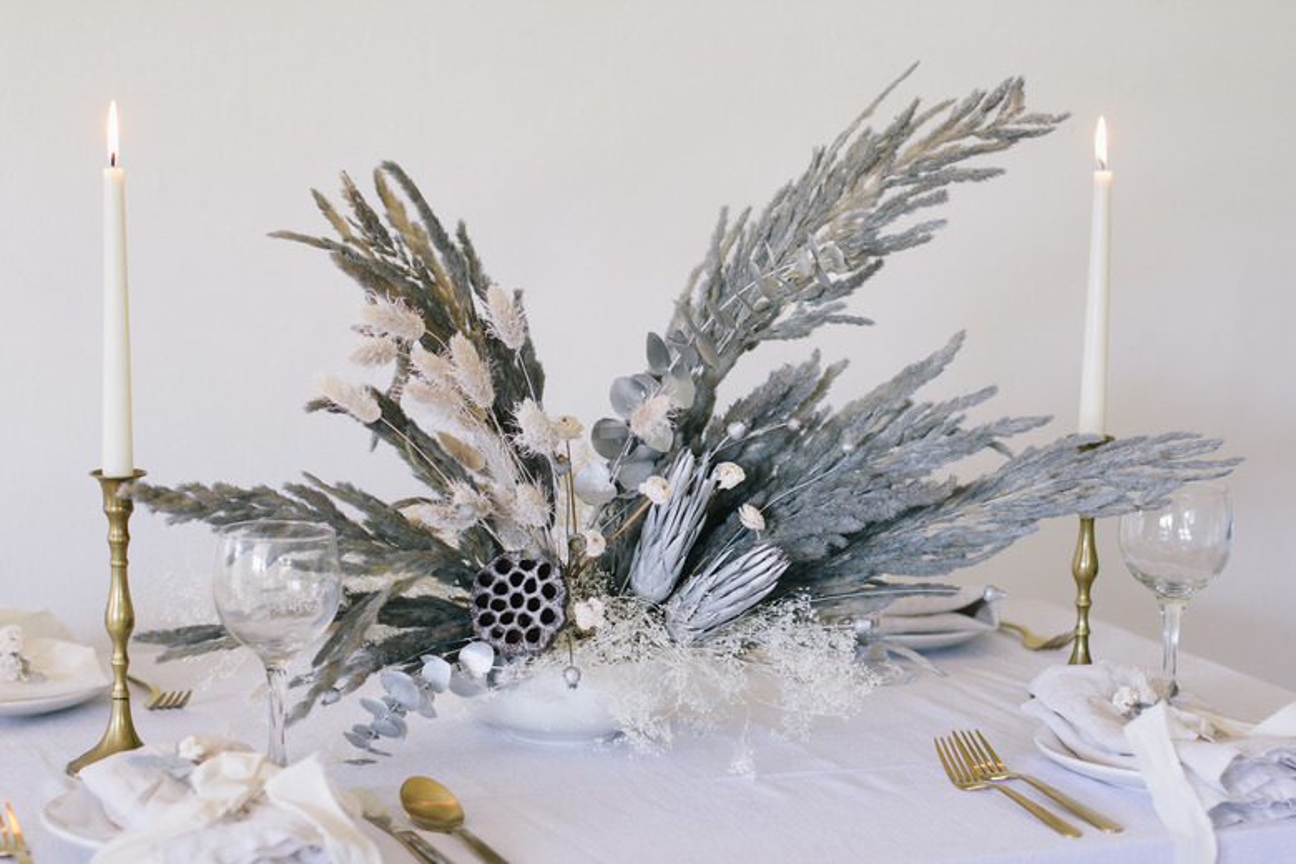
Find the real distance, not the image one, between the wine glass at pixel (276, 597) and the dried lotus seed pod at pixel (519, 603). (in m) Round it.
About 0.2 m

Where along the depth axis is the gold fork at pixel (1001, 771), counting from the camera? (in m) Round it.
About 1.4 m

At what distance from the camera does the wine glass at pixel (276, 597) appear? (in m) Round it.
About 1.3 m

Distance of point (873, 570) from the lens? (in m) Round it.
About 1.5 m

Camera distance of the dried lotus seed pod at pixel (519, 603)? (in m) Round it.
About 1.4 m

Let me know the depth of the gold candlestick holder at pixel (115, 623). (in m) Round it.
About 1.4 m

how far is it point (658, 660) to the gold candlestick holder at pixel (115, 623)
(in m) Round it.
About 0.4 m

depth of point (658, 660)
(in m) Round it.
About 1.4 m

